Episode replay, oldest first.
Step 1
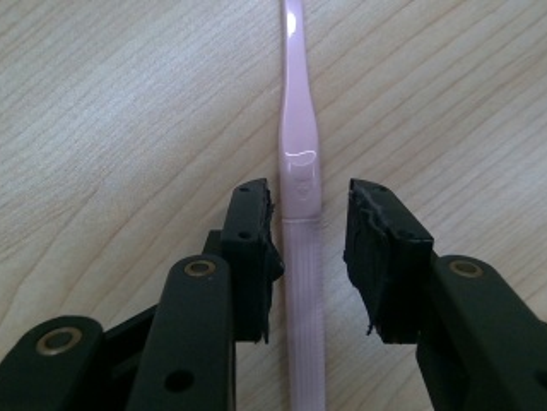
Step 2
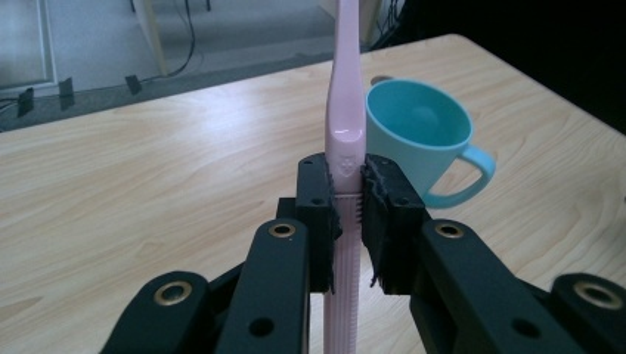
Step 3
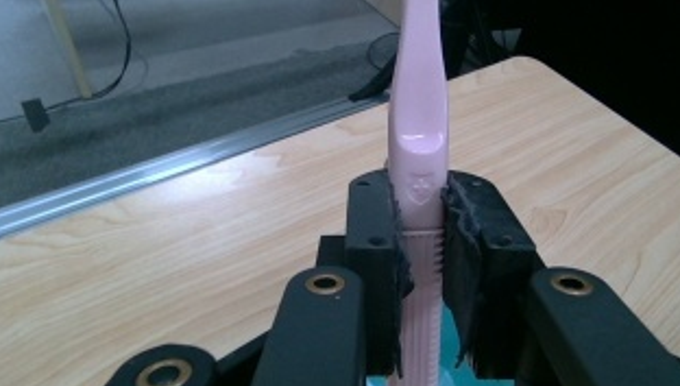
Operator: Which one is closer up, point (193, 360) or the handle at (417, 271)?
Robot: point (193, 360)
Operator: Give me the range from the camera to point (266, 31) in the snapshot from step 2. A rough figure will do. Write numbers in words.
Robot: one thousand eight hundred seventy-one millimetres
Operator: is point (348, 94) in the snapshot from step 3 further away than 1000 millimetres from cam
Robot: yes
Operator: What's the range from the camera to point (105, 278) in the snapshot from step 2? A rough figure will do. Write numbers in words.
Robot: two hundred thirty-seven millimetres
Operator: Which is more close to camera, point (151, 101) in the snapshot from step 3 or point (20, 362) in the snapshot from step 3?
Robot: point (20, 362) in the snapshot from step 3
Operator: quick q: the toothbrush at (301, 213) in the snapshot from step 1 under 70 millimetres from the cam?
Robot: no
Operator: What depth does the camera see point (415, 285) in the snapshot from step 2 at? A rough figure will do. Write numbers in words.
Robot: eighty millimetres
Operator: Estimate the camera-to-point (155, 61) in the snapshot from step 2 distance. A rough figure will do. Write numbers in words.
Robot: one thousand five hundred sixteen millimetres
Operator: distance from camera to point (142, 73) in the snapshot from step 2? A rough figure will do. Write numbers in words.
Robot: one thousand four hundred sixty-three millimetres
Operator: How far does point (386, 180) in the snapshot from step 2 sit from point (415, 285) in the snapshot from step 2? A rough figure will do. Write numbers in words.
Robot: twenty-eight millimetres
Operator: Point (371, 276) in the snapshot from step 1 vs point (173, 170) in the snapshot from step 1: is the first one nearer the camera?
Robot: yes
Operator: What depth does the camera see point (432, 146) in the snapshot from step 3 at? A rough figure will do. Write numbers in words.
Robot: ninety-four millimetres
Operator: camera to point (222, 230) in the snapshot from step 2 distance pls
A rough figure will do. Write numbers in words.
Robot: two hundred seventy-five millimetres
